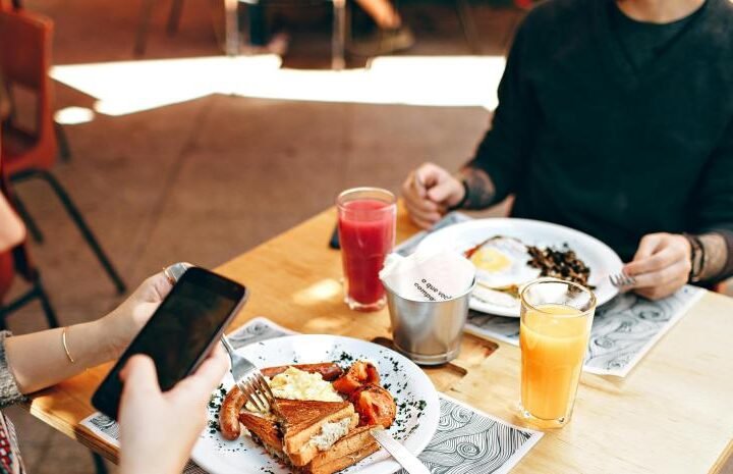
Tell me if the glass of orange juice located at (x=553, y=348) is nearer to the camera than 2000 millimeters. yes
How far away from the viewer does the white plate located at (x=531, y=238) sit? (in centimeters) Its depth is about 161.8 centimeters.
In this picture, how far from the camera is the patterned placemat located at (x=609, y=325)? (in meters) I'd estimate 1.444 meters.
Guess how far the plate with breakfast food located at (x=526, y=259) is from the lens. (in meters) Its depth is about 1.544 meters.
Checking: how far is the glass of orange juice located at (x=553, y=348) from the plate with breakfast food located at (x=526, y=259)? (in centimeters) roughly 26.9 centimeters
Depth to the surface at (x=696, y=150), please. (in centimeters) 166.6 centimeters or so.
